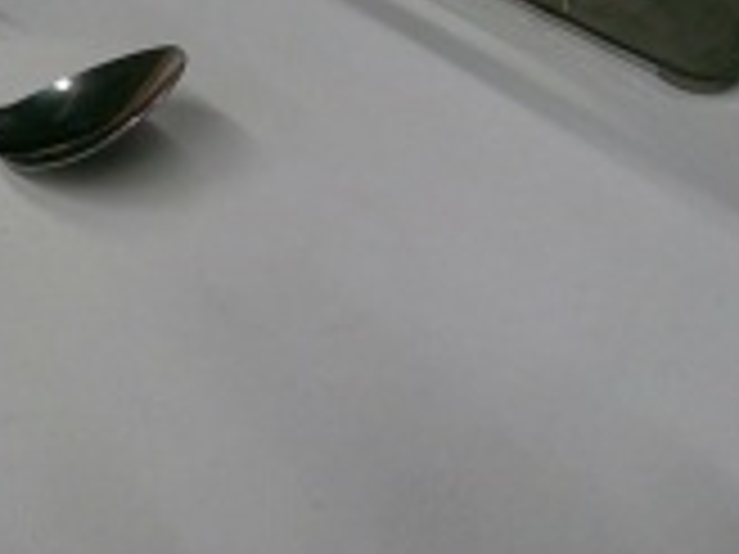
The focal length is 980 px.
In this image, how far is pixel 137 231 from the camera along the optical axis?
19.1 cm

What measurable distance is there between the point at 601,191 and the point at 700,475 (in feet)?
0.22

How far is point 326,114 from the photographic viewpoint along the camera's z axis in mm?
217

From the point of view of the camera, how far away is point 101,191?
0.655ft

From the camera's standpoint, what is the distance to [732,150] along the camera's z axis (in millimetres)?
207

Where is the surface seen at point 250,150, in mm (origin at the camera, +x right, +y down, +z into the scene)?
(-25, -26, 208)

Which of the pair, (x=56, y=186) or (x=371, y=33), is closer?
(x=56, y=186)

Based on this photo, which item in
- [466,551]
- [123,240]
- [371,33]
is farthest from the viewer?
[371,33]

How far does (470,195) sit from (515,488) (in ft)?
0.22

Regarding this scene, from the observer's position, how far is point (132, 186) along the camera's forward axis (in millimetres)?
201

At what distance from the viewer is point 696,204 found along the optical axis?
19.6 cm

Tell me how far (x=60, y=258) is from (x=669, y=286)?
4.45 inches

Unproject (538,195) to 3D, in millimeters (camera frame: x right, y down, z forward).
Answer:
(33, -16, 198)

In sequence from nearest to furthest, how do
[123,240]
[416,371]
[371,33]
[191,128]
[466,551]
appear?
[466,551] → [416,371] → [123,240] → [191,128] → [371,33]

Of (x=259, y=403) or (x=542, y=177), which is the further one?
(x=542, y=177)

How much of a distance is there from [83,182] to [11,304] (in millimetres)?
35

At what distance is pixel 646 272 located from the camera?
0.599 feet

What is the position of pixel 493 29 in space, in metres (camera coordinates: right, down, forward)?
(0.029, -0.058, 0.240)

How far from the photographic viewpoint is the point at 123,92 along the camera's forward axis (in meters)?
0.20

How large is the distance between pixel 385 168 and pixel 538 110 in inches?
1.51

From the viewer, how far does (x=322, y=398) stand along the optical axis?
161 millimetres

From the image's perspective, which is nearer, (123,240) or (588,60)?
(123,240)

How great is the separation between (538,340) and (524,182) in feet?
0.14
